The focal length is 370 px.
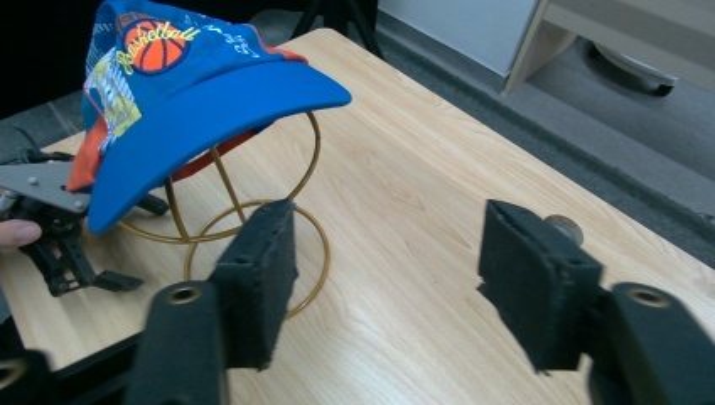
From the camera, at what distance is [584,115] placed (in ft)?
4.90

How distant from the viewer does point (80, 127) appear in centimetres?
138.9

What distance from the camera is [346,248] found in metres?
0.42

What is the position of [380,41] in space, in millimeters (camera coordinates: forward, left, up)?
(1789, -114, 786)

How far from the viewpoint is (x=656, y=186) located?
1.28m

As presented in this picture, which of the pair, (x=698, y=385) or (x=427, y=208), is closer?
(x=698, y=385)

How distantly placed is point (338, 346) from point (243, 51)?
0.28m

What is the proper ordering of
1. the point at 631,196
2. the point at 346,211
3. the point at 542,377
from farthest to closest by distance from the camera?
1. the point at 631,196
2. the point at 346,211
3. the point at 542,377

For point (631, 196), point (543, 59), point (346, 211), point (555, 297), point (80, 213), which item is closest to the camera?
point (555, 297)

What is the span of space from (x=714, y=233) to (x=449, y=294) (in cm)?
131.0

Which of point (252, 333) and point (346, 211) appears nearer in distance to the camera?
point (252, 333)

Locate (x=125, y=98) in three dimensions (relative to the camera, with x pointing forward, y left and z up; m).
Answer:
(0.192, 0.122, 0.055)

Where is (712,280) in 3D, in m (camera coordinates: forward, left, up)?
(0.410, -0.399, -0.089)

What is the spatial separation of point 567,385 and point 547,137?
1277 mm

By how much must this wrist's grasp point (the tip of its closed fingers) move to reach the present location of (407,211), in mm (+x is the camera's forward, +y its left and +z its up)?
(342, -53, -5)

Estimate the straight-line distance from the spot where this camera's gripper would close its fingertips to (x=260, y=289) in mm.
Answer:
51

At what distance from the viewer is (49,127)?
138.6cm

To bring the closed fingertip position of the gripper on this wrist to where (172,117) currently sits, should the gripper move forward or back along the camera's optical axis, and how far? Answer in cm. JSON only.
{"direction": "forward", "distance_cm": 5.5}

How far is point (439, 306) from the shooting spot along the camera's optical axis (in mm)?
384

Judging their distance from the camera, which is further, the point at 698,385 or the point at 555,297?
the point at 555,297

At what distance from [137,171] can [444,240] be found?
1.131 feet

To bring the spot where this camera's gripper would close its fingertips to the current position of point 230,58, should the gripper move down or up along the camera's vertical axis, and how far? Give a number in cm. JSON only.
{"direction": "up", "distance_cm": 8.5}

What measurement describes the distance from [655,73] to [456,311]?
5.667 feet

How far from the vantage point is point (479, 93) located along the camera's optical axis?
1.56m

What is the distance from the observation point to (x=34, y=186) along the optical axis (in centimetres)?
29.0

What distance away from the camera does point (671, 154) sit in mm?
1378

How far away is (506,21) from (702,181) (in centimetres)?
90.8
